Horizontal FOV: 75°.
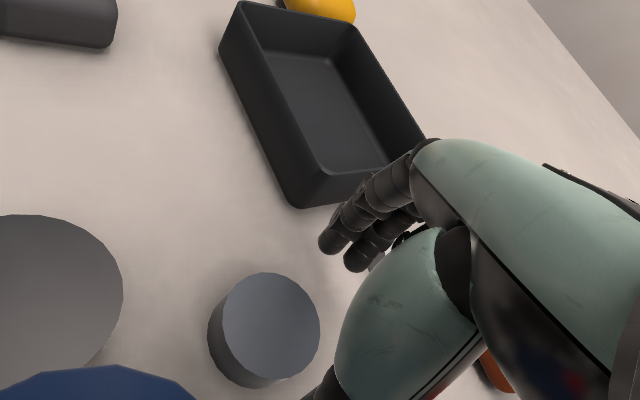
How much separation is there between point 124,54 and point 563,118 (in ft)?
2.21

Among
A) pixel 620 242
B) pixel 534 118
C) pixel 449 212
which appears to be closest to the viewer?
pixel 620 242

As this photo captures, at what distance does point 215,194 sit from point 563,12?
5.665 feet

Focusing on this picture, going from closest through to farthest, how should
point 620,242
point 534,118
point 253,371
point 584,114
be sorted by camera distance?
point 620,242 → point 253,371 → point 534,118 → point 584,114

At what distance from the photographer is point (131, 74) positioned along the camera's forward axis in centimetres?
26.4

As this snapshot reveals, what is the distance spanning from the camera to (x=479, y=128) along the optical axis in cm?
49.4

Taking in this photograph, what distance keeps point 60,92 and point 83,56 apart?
3.4 cm

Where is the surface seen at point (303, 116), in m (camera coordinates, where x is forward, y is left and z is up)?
(0.328, 0.013, 0.066)

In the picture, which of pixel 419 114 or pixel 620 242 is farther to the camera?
pixel 419 114

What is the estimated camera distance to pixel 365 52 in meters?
0.36

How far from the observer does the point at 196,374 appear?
192mm

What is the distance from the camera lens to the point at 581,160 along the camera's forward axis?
62.2cm

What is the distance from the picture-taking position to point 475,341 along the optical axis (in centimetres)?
8.5

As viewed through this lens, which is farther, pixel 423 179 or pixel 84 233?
pixel 84 233

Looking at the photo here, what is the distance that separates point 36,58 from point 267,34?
16.0 centimetres

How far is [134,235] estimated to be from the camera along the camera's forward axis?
0.21m

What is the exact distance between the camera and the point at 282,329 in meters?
0.20

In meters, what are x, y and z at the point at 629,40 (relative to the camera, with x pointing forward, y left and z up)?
(1.371, -1.021, 0.526)

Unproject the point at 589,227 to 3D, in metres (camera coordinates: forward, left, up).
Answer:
(0.067, -0.043, -0.004)

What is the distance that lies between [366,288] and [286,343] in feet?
0.38

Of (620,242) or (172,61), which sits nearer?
(620,242)

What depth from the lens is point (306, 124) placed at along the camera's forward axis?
1.064 feet

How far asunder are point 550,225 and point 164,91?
0.840 ft
